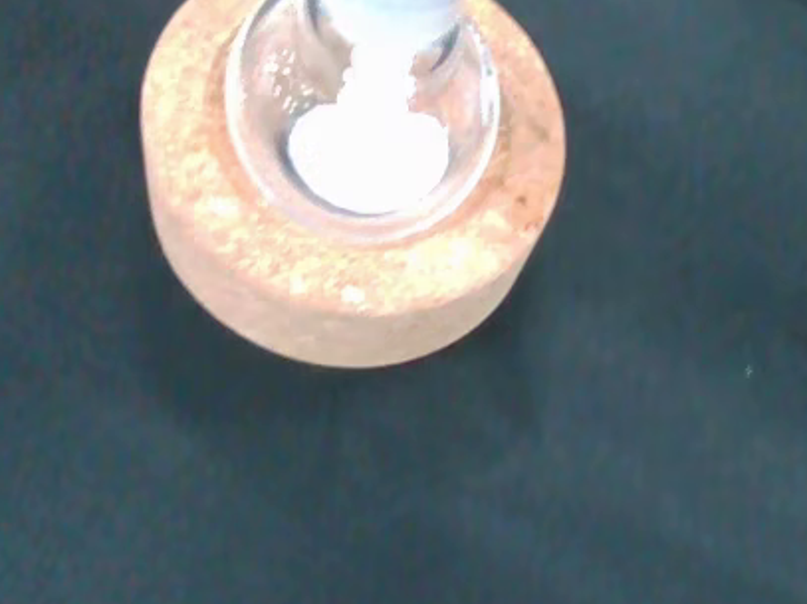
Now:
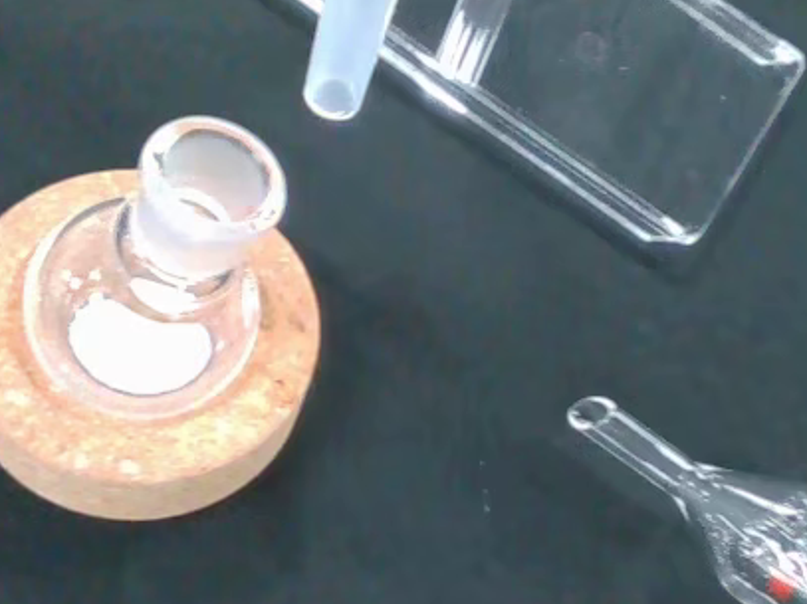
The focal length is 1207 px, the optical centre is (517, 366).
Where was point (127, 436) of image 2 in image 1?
[350, 258]
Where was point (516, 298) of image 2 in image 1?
[776, 121]
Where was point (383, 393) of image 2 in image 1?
[624, 230]
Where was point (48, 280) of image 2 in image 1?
[252, 71]
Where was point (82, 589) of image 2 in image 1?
[291, 445]
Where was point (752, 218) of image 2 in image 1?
out of view
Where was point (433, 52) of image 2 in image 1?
out of view
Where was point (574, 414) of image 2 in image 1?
out of view
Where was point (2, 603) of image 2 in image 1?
[202, 458]
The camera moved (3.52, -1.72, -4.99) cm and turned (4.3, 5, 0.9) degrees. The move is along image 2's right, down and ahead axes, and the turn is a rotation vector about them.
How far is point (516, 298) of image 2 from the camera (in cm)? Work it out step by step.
Match in image 1: (776, 121)
Lens distortion: small
Without the rotation = (776, 121) rotated by (-4.3, -5, -0.9) degrees = (662, 214)
Parallax in x = 662 - 516 = 146 px
Pixels from centre = 662 - 517 = 145 px
Depth = (focal length · move right - pixels from centre · move ahead) / parallax = (1207 · 3.52 - 145 · (-4.99)) / 146 = (4248.64 - (-723.55)) / 146 = 4972.19 / 146 = 34.1 cm
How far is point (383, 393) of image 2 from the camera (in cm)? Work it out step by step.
Match in image 1: (624, 230)
Lens distortion: small
Without the rotation = (624, 230) rotated by (-4.3, -5, -0.9) degrees = (517, 321)
Parallax in x = 517 - 383 = 134 px
Pixels from centre = 517 - 517 = 0 px
Depth = (focal length · move right - pixels from centre · move ahead) / parallax = (1207 · 3.52 - 0 · (-4.99)) / 134 = (4248.64 - 0) / 134 = 4248.64 / 134 = 31.7 cm
